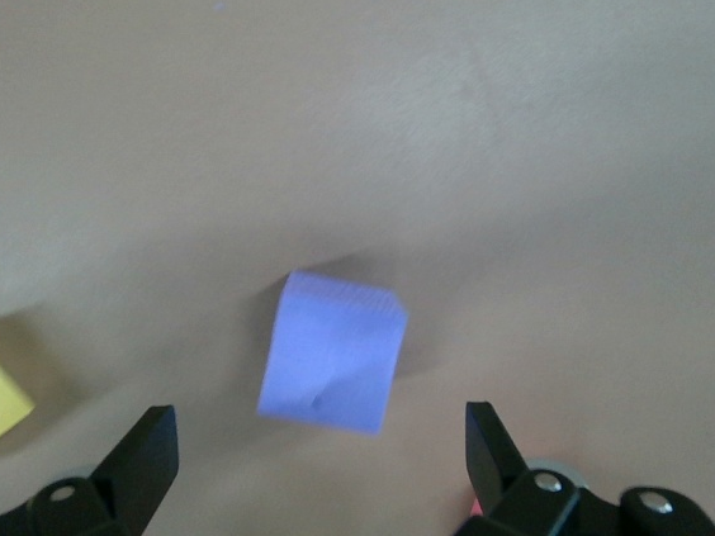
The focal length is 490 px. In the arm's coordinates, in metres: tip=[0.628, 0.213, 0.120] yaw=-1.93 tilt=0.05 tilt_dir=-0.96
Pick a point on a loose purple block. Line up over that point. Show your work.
Loose purple block: at (332, 354)
Going straight down, the gripper lands at: (325, 352)
Gap right in the image ≈ 0.004 m
Gap up in the image ≈ -0.002 m
Image right, in the arm's axes = (cos(yaw), sin(yaw)) = (cos(-1.93), sin(-1.93)) = (-0.352, -0.936)
Image up, in the arm's axes = (-sin(yaw), cos(yaw)) = (0.936, -0.352)
Move = gap right × image right + gap up × image up = 0.004 × (-0.352, -0.936) + (-0.002) × (0.936, -0.352) = (-0.003, -0.003) m
New position = tip + move = (0.628, 0.213) + (-0.003, -0.003) = (0.625, 0.210) m
Length of the move = √((-0.003)² + (-0.003)²) = 0.004 m
Already lined up (within 0.02 m)? 0.004 < 0.02, so yes
